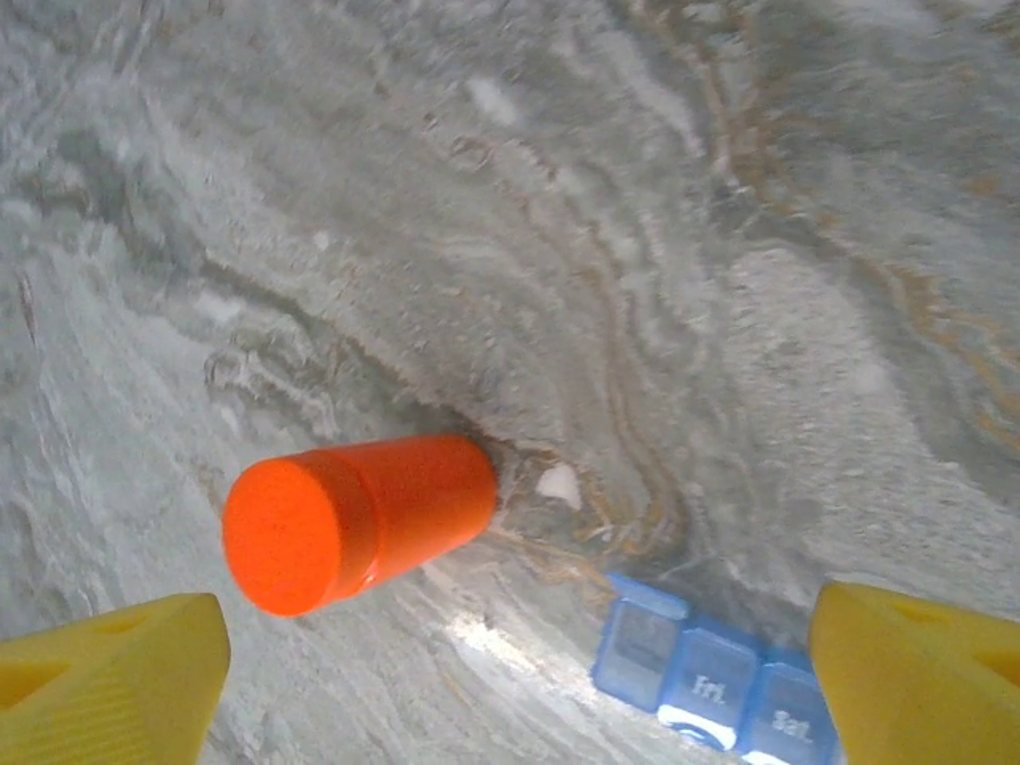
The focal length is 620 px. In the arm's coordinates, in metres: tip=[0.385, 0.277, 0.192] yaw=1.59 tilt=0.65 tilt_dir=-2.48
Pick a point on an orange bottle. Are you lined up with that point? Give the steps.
Orange bottle: at (324, 525)
Going straight down, the gripper lands at: (695, 495)
Gap right in the image ~ -0.093 m
Gap up in the image ~ 0.000 m
Image right, in the arm's axes = (cos(yaw), sin(yaw)) = (cos(1.59), sin(1.59)) = (-0.019, 1.000)
Image up, in the arm's axes = (-sin(yaw), cos(yaw)) = (-1.000, -0.019)
Move = gap right * image right + gap up * image up = -0.093 * (-0.019, 1.000) + 0.000 * (-1.000, -0.019) = (0.002, -0.093) m
New position = tip + move = (0.385, 0.277) + (0.002, -0.093) = (0.387, 0.184) m
Length of the move = sqrt(0.002**2 + (-0.093)**2) = 0.093 m
Lined up (within 0.02 m)? 0.093 >= 0.02, so no
